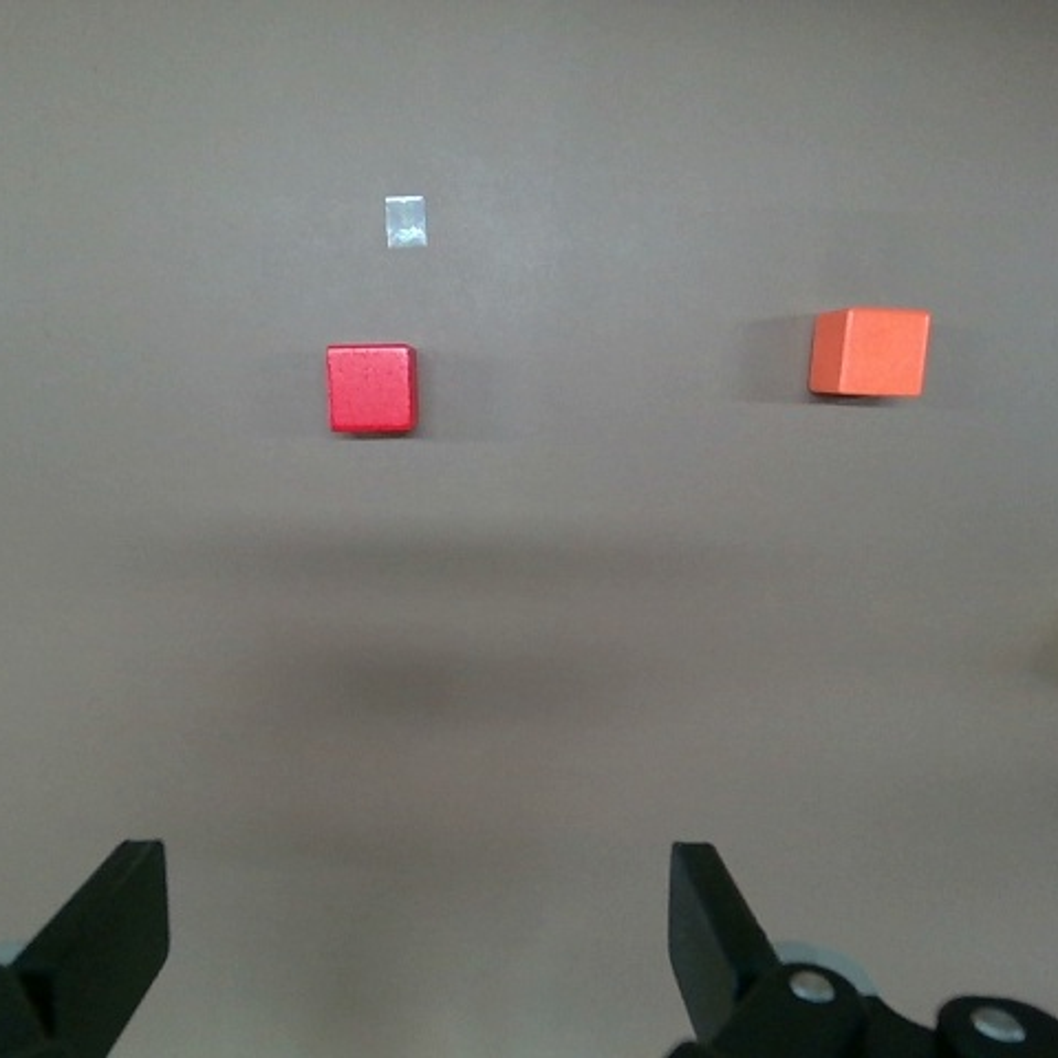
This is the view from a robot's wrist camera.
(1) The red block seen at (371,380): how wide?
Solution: 5.0 centimeters.
